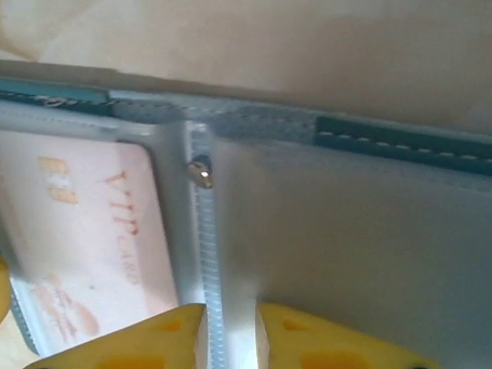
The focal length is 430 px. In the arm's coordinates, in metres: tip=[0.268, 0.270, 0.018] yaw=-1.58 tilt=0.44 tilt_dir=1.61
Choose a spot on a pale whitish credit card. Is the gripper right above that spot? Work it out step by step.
Pale whitish credit card: pixel (72, 200)
Spot straight below the gripper: (241, 309)
Error right in the image ~ -0.040 m
Error up in the image ~ 0.022 m
Image right, in the arm's axes = (cos(yaw), sin(yaw)) = (cos(-1.58), sin(-1.58)) = (-0.009, -1.000)
Image up, in the arm's axes = (-sin(yaw), cos(yaw)) = (1.000, -0.009)
Move = error right * image right + error up * image up = -0.040 * (-0.009, -1.000) + 0.022 * (1.000, -0.009) = (0.022, 0.040) m
Target = tip + move = (0.268, 0.270) + (0.022, 0.040) = (0.290, 0.310) m
Distance to move = sqrt(0.022**2 + 0.040**2) = 0.046 m
Lined up (within 0.02 m)? 0.046 >= 0.02, so no
